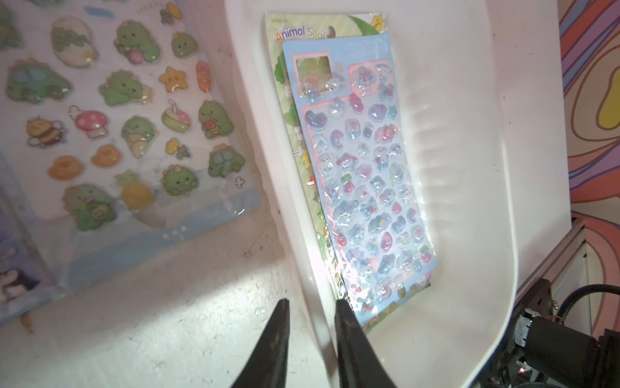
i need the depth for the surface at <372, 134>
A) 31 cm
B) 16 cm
B
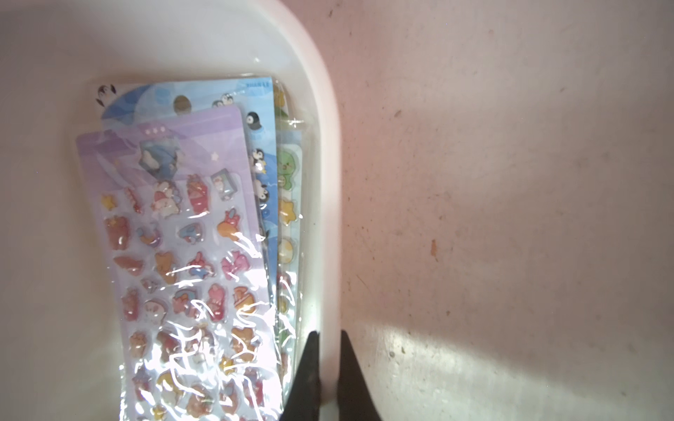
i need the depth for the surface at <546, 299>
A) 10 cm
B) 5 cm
A
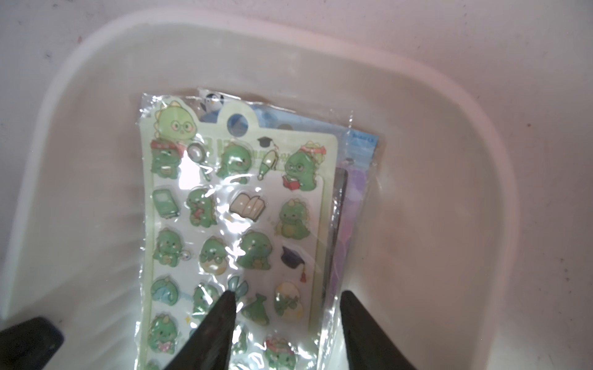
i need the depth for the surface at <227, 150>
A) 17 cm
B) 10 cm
B
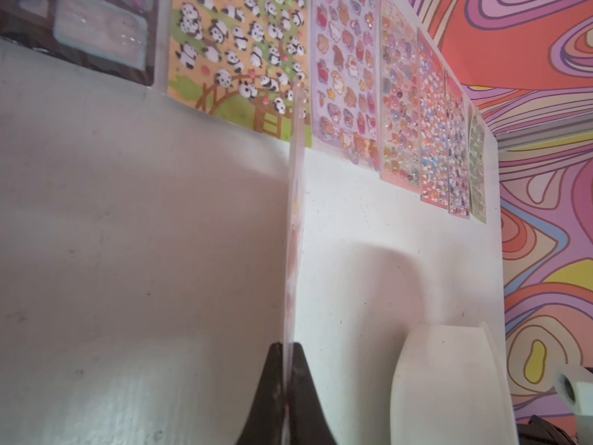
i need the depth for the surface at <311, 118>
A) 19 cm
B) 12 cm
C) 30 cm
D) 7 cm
A
